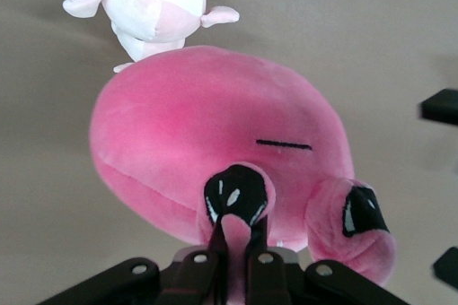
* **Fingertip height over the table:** 39 centimeters
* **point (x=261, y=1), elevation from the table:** 0 centimeters
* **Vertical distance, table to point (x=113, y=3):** 15 centimeters
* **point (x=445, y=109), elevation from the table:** 33 centimeters
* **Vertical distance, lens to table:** 53 centimeters
